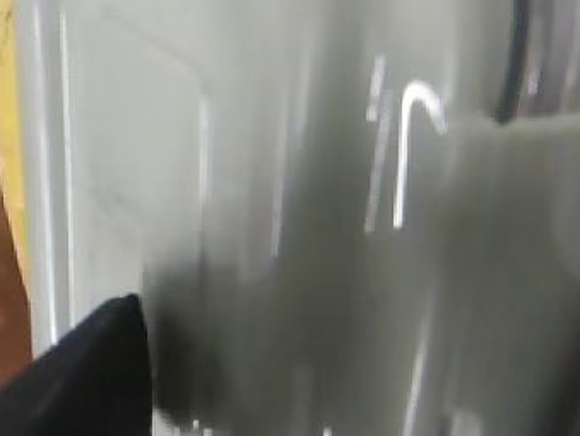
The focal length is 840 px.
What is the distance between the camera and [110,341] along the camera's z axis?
0.106 m

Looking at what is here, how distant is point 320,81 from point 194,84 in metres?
0.022

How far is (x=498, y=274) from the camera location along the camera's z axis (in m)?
0.089

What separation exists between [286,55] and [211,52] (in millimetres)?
13

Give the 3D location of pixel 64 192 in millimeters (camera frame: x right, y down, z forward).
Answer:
(-38, -4, 145)

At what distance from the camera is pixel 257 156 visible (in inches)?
3.96

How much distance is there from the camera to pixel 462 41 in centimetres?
8.4

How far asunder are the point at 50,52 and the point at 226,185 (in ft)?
0.161

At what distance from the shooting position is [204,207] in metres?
0.111

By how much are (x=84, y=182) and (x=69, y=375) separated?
0.049 meters

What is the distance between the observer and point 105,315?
0.364 feet

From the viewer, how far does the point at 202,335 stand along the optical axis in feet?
0.382

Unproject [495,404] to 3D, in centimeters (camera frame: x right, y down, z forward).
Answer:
(2.4, 2.1, 9.6)

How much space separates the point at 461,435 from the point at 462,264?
0.022 meters

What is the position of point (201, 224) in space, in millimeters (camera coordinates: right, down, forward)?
(-12, 1, 112)

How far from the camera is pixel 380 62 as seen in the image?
89 mm

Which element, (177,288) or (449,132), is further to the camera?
(177,288)

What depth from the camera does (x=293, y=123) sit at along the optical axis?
0.314 ft

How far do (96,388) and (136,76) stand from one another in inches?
1.70

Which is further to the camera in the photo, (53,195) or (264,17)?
(53,195)

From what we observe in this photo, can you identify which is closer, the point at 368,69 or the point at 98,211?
the point at 368,69
